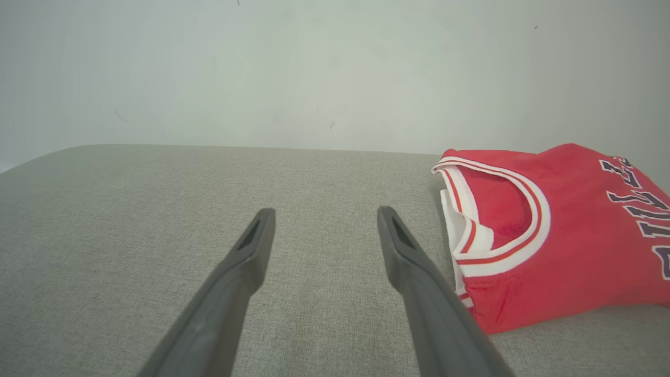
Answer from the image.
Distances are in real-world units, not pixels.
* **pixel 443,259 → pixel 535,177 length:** 105mm
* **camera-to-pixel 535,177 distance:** 214mm
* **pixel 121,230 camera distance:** 246mm
